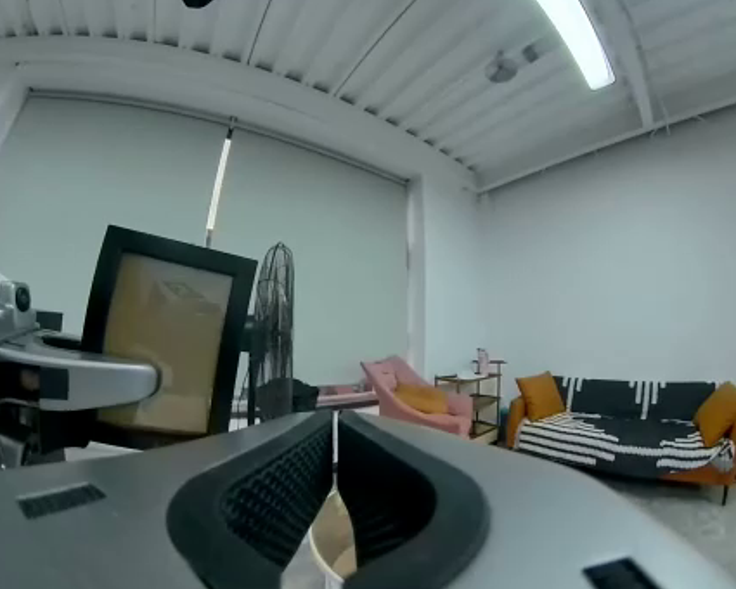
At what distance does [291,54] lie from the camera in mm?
1450

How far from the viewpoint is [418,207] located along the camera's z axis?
253.1 centimetres

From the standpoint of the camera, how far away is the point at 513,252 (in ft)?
8.933

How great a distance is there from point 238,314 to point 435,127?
2.766 m

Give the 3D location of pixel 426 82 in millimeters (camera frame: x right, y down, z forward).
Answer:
(507, -1674, 1743)

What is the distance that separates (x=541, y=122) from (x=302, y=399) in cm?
311.2

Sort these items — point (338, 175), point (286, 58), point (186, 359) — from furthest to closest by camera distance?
point (338, 175) → point (286, 58) → point (186, 359)

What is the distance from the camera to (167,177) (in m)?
1.398

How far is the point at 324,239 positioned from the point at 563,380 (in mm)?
2503

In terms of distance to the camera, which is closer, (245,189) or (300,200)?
(245,189)

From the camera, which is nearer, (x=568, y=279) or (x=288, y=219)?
(x=288, y=219)

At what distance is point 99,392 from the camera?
3.75 inches

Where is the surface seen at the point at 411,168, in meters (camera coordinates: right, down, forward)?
(0.450, -1.251, 2.481)

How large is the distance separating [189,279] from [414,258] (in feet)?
7.966

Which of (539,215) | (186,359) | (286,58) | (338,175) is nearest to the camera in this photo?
(186,359)

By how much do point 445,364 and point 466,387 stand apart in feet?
1.435

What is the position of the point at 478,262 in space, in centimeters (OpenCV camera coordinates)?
(126.9, -36.1, 291.4)

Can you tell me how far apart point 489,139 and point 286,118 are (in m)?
1.983

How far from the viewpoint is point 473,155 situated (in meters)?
2.657

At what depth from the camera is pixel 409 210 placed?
2621 millimetres

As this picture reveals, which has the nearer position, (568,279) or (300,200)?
(300,200)

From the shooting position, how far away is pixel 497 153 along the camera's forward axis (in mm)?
2566

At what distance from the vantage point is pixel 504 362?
2398 millimetres
